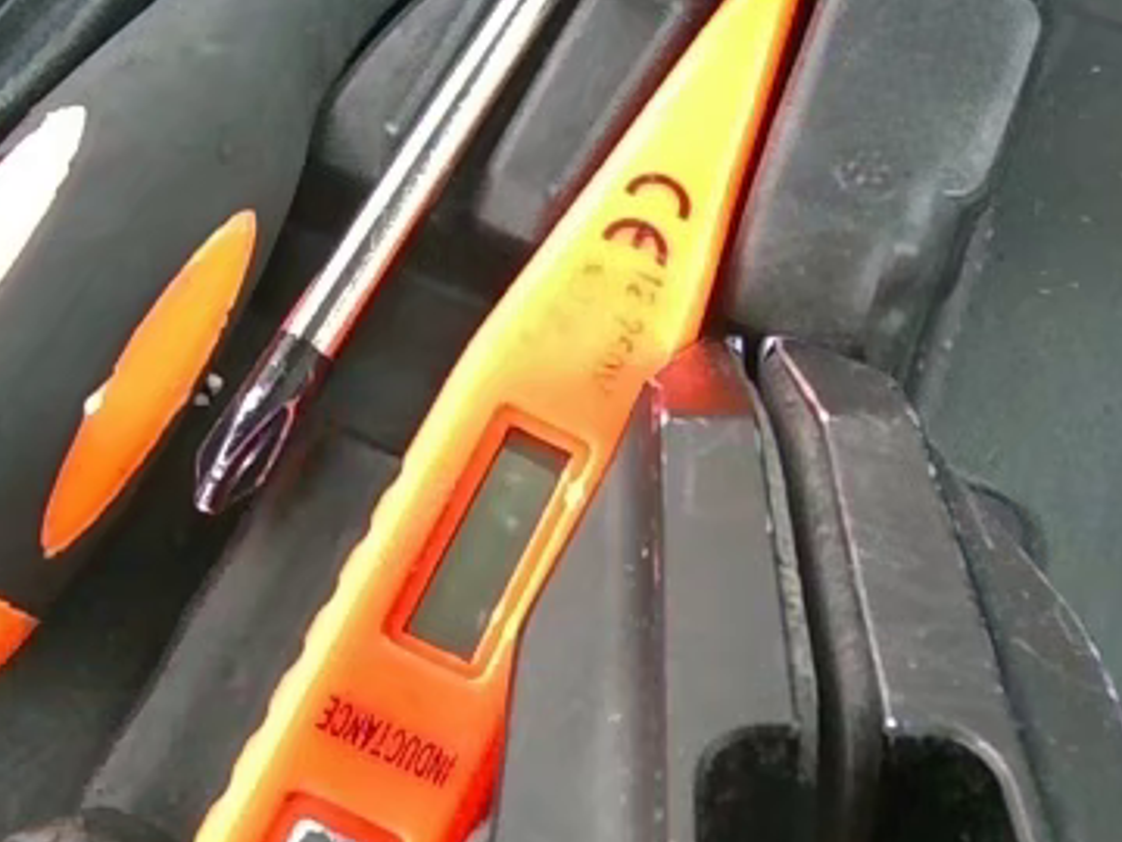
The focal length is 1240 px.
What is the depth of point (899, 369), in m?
0.10
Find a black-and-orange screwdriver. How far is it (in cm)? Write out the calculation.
Location: (42, 338)
Opposite edges: (1, 151), (233, 308)
Span in the image = √((233 − 1)² + (308 − 151)²) = 280 px
True span ≈ 2.1 cm
Distance = focal length × true span ÷ span in the image = 1240 × 2.1 ÷ 280 = 9.3 cm
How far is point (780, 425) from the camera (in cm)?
8.6
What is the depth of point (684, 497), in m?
0.07
